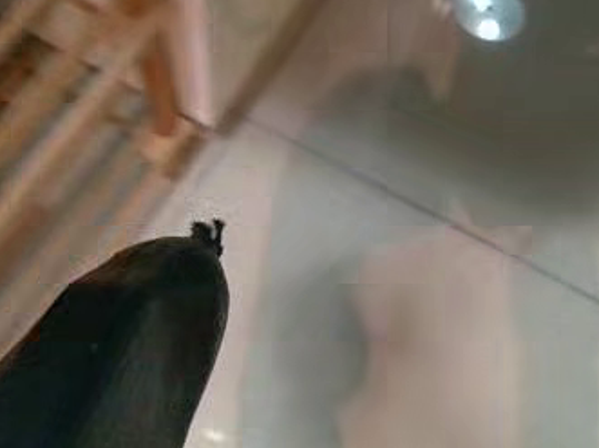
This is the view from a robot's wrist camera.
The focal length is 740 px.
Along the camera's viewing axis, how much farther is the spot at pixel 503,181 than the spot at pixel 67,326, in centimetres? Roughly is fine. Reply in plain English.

Depth difference is 74 cm.

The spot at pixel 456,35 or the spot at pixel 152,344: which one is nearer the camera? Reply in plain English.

It looks like the spot at pixel 152,344 is nearer.

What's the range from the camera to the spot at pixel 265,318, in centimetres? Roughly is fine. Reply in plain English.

Estimated at 75 cm.

